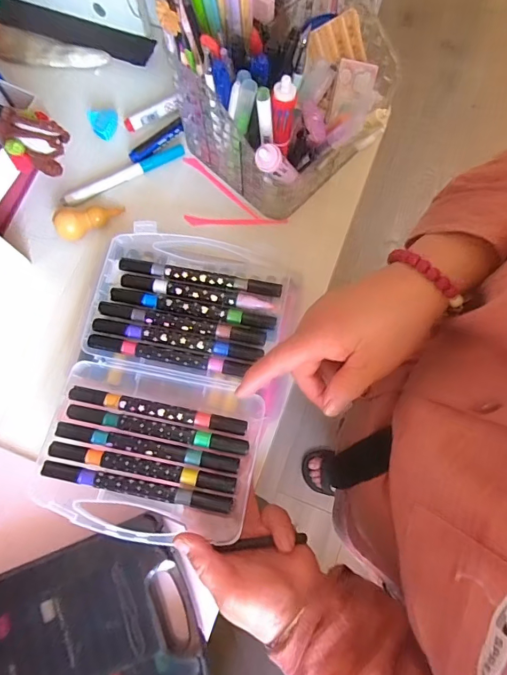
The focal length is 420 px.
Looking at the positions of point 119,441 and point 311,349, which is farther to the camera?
point 119,441

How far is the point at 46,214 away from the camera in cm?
43.2

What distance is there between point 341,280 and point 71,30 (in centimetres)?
82.8

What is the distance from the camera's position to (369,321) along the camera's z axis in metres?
0.258

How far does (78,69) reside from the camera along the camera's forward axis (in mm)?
483

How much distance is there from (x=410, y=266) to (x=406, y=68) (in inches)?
60.77

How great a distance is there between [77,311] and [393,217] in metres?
1.111

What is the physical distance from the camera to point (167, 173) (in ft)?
1.471

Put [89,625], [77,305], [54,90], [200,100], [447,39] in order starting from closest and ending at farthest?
[89,625]
[200,100]
[77,305]
[54,90]
[447,39]

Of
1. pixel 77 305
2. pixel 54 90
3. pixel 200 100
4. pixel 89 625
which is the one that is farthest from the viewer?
pixel 54 90

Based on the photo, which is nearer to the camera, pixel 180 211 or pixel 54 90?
pixel 180 211

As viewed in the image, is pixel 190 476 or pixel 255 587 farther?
pixel 190 476

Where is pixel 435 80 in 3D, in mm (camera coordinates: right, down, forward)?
(633, -893, 1462)

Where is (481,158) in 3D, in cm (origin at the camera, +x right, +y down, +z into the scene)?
(77.0, -60.6, 142.4)

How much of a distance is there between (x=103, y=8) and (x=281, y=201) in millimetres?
308

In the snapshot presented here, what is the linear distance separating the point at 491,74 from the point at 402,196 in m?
0.643

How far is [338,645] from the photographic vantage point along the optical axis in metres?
0.262

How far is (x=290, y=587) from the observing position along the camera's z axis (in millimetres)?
287

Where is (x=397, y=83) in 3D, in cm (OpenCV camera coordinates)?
(49.2, -86.9, 144.0)

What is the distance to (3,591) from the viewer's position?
32.6cm

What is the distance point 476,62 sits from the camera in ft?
4.934

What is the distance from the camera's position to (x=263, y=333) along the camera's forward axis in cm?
36.1

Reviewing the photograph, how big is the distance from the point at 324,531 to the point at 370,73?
965mm
